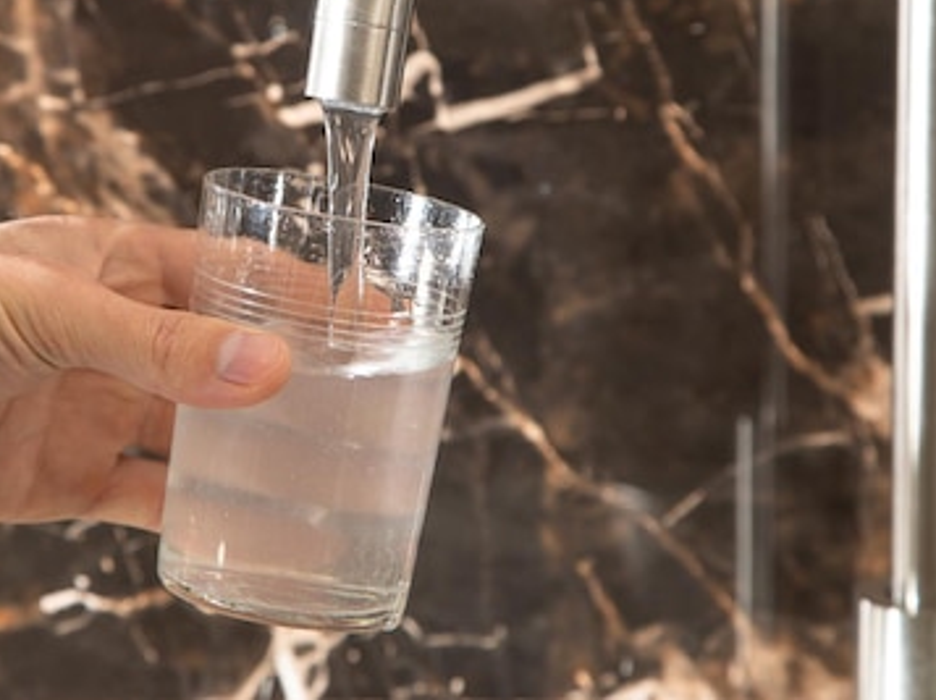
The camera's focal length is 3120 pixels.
[INFO] the clear glass tumbler width (real) (mm): 64
[INFO] the clear glass tumbler length (mm): 109
